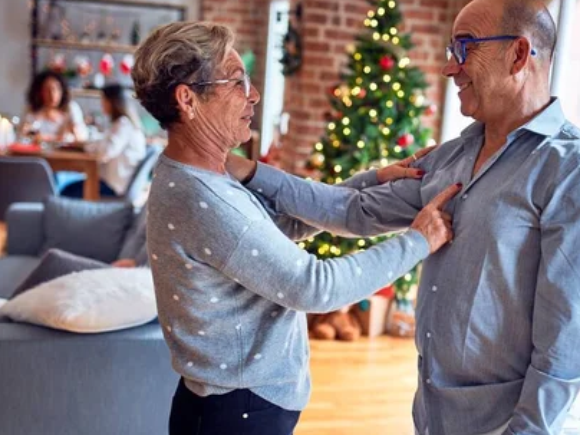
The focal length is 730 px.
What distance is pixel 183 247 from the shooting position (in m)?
1.35

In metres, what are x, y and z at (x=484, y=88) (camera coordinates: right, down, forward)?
(0.36, -0.24, 1.34)

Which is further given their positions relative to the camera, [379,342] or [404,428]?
[379,342]

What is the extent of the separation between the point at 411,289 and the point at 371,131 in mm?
1051

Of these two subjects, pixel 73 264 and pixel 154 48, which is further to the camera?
pixel 73 264

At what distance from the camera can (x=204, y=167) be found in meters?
1.39

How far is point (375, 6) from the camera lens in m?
4.40

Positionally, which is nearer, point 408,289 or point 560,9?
point 560,9

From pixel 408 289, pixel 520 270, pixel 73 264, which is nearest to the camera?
pixel 520 270

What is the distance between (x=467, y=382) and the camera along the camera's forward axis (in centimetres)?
135

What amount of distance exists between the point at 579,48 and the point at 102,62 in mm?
5335

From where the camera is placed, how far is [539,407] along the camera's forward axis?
121 centimetres

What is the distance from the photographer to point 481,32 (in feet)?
4.29

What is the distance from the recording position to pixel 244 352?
1421 millimetres

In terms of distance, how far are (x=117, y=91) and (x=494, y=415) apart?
4499 millimetres

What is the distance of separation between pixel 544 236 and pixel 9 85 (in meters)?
7.65

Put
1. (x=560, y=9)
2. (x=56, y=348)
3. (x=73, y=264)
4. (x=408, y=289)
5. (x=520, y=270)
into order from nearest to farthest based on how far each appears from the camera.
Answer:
(x=520, y=270)
(x=56, y=348)
(x=73, y=264)
(x=560, y=9)
(x=408, y=289)

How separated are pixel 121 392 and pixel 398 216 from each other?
42.4 inches

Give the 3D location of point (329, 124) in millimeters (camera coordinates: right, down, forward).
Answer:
(236, -554, 4337)

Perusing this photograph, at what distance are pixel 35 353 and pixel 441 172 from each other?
1300mm

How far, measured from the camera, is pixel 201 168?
4.54ft

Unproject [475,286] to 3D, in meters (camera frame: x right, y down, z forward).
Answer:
(0.34, 0.12, 1.30)

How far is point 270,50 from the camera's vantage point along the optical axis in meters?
7.47
